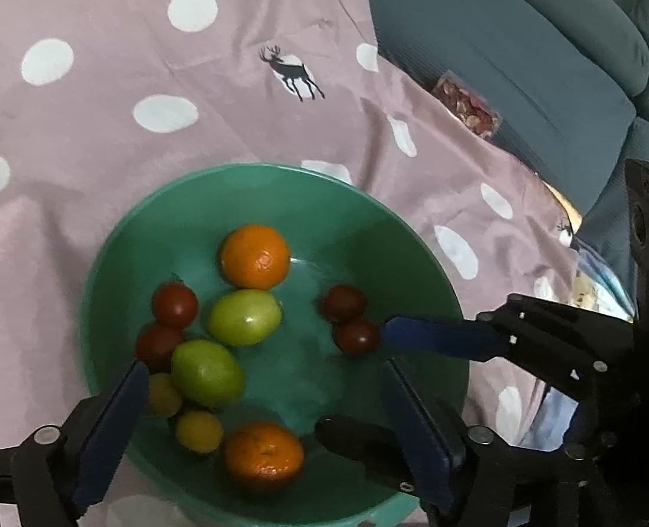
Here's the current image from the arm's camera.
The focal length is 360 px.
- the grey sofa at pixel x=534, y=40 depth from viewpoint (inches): 21
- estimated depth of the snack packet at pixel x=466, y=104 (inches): 20
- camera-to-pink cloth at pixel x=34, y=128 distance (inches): 10
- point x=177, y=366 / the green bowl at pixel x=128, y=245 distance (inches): 3
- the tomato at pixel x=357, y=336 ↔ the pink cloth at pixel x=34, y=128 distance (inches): 14
